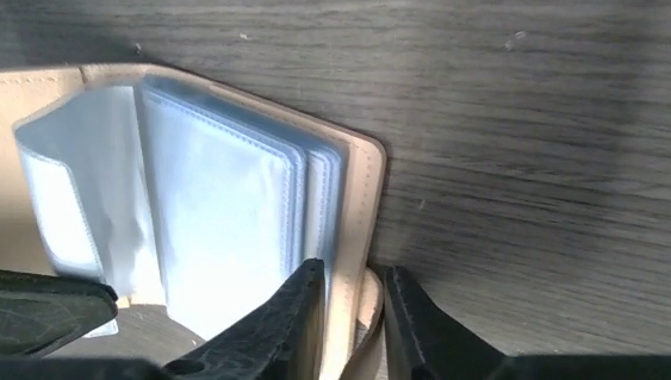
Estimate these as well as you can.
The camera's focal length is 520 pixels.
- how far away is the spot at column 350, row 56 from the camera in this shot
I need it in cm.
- 12.9 cm
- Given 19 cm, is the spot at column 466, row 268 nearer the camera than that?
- yep
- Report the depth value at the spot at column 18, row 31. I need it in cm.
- 19.9 cm
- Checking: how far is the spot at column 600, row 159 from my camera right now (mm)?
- 106 mm
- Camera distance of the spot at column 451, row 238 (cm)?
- 13.6 cm
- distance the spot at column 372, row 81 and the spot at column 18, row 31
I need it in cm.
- 14.8 cm
